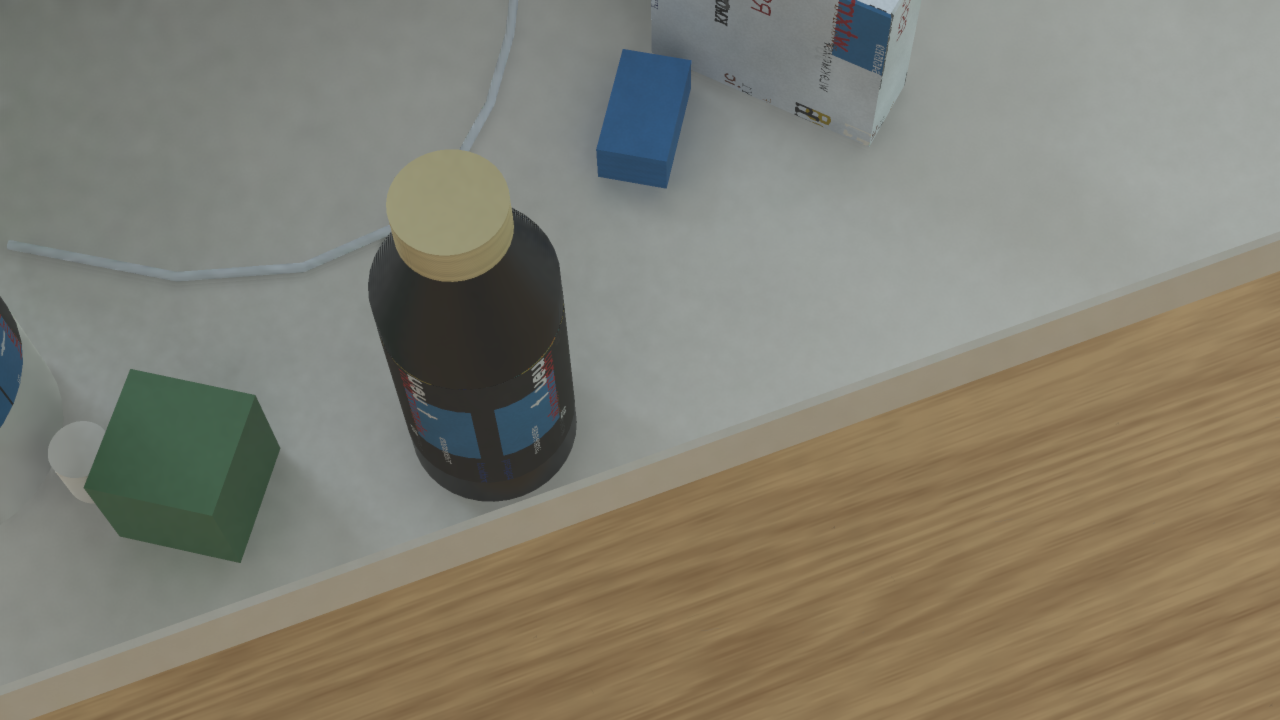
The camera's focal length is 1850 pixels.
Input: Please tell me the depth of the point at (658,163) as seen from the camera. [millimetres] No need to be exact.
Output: Roughly 590 mm.
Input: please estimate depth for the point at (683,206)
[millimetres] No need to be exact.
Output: Roughly 600 mm.
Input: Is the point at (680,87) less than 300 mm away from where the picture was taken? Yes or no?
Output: No.
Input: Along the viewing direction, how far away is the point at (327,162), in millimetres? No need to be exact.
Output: Roughly 609 mm.
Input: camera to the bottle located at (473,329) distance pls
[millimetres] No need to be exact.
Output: Roughly 466 mm.
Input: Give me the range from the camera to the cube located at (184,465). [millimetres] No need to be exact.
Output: Roughly 520 mm.
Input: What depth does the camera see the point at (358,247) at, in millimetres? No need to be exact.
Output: Roughly 593 mm.
